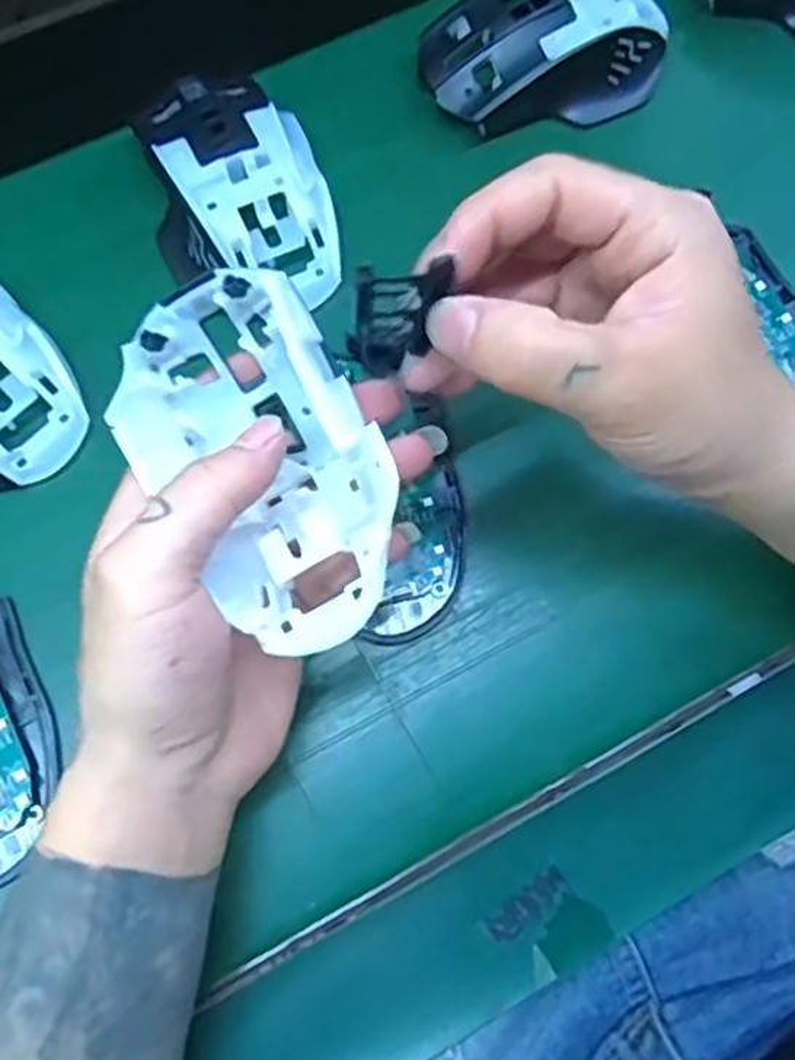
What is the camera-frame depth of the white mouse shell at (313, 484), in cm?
25.2
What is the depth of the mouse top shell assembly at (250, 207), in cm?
35.0
